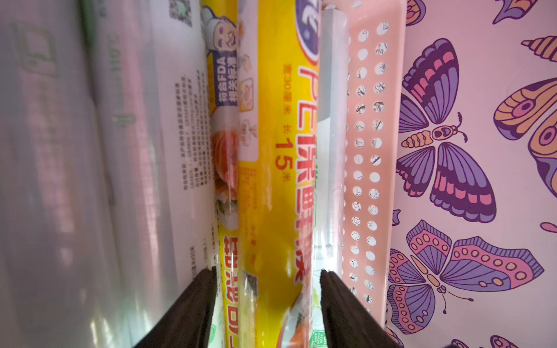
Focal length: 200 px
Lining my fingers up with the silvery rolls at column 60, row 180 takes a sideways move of 66 mm to the left.
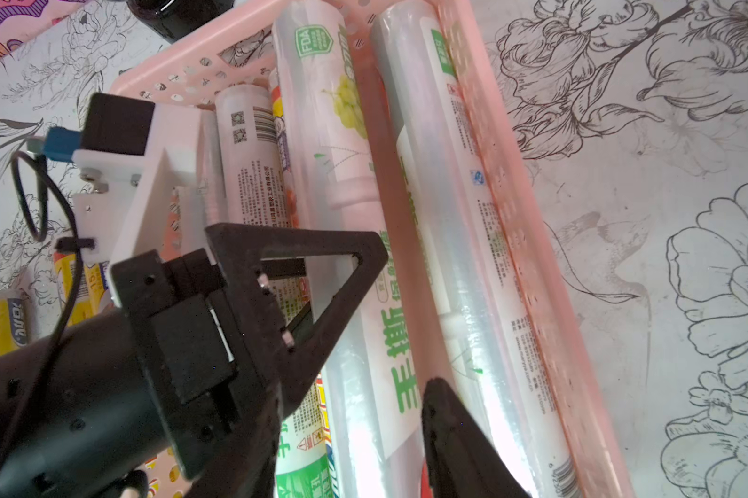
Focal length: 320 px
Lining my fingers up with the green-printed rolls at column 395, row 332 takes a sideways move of 19 mm to the right.
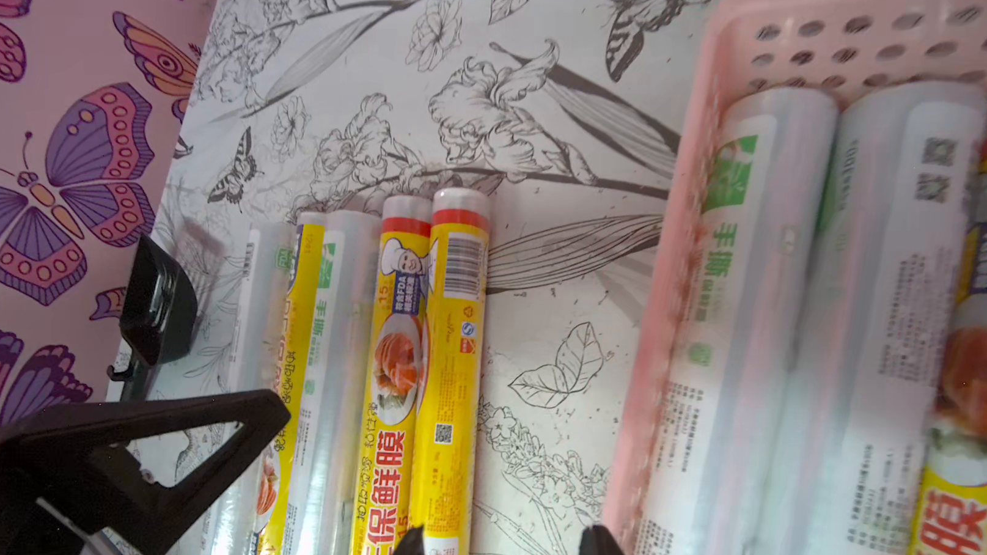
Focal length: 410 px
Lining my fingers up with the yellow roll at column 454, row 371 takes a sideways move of 32 mm to the left.
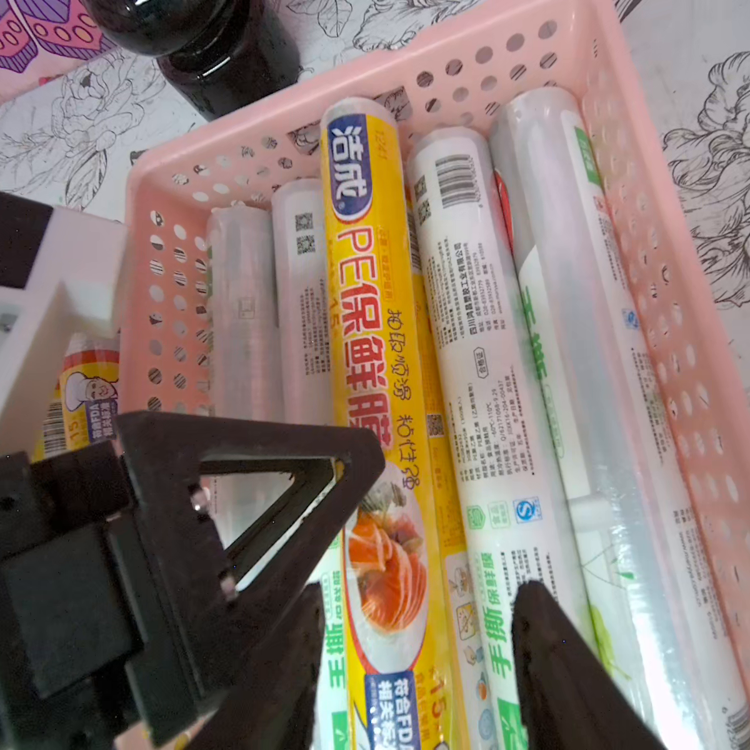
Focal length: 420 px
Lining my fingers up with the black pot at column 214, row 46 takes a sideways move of 140 mm to the left.
